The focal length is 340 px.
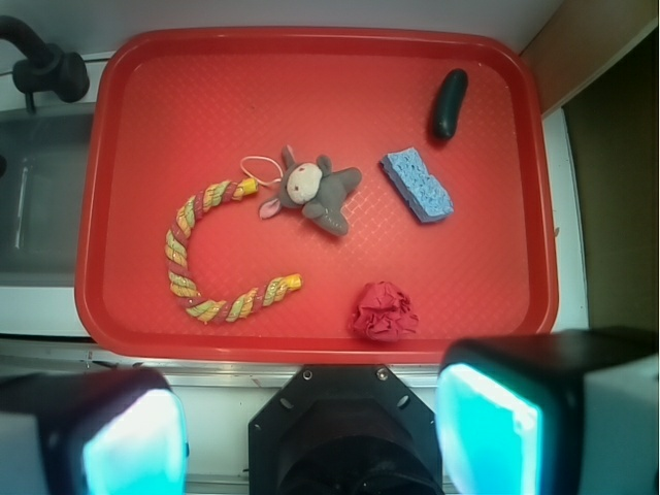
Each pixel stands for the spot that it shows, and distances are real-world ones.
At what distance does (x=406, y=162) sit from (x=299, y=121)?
106mm

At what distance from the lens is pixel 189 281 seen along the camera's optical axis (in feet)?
0.963

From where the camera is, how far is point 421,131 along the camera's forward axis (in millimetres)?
317

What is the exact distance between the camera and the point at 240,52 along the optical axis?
322 millimetres

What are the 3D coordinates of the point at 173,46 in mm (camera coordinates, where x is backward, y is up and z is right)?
(-315, 199, -135)

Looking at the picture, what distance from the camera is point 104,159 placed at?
29.9 centimetres

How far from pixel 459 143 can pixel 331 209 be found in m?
0.143

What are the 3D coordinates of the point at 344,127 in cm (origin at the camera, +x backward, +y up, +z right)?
(-31.6, 11.7, 2.9)

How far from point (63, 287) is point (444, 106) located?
1.271 ft

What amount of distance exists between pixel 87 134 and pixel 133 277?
0.492 feet

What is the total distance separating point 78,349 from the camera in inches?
11.54

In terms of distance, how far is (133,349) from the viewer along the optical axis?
273mm

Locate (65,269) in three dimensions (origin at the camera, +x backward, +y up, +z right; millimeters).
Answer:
(-302, -16, -230)

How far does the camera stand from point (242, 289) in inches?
11.67

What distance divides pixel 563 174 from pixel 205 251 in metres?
0.354

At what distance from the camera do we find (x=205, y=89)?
1.043 feet

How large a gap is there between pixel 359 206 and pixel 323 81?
12.7 cm

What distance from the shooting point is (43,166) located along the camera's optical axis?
31.2 cm
